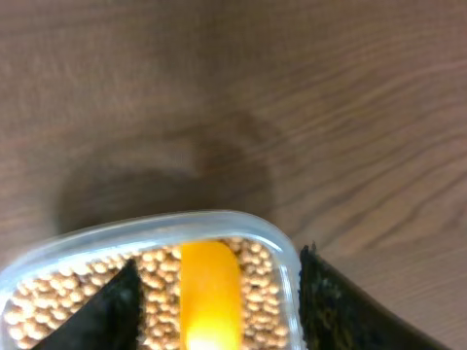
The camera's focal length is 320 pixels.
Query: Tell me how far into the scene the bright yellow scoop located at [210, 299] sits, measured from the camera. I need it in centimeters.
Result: 15.4
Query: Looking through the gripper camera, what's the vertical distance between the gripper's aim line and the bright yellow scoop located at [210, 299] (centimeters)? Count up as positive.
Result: -4.9
